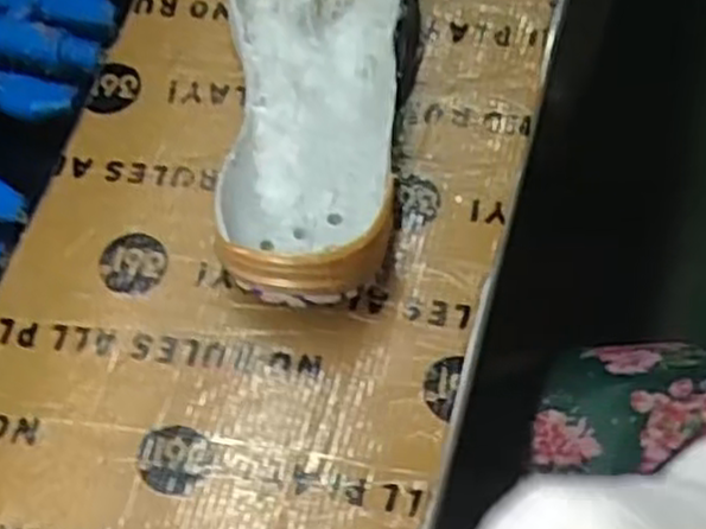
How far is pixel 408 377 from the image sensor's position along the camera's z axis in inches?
16.61

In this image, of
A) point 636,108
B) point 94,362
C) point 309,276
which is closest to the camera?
point 309,276

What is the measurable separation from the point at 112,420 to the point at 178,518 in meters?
0.057

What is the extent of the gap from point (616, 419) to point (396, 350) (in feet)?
0.603

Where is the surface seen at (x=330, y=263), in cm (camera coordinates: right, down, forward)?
(-0.9, 0.0, 38.2)

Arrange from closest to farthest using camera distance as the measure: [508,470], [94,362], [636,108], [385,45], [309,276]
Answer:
[309,276]
[94,362]
[385,45]
[508,470]
[636,108]

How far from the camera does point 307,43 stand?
471 mm

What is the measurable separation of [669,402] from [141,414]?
30.2 cm

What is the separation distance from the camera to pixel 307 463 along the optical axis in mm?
403

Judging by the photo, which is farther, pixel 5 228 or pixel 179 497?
pixel 5 228

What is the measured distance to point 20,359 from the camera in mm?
429

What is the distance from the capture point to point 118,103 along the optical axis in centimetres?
49.6

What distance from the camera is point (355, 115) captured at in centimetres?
45.6

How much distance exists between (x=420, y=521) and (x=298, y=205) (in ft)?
0.515

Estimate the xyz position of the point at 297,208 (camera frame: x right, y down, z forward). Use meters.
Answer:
(-0.026, -0.026, 0.434)

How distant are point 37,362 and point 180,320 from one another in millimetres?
70

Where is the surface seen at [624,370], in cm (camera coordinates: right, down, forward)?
(17.0, 6.7, 56.2)

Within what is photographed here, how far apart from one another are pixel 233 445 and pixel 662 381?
0.886 feet

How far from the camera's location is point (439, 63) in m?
0.499

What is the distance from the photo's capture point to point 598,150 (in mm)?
1260

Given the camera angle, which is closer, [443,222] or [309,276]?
[309,276]

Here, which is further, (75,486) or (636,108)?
(636,108)

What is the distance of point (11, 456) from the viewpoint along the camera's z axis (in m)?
0.408
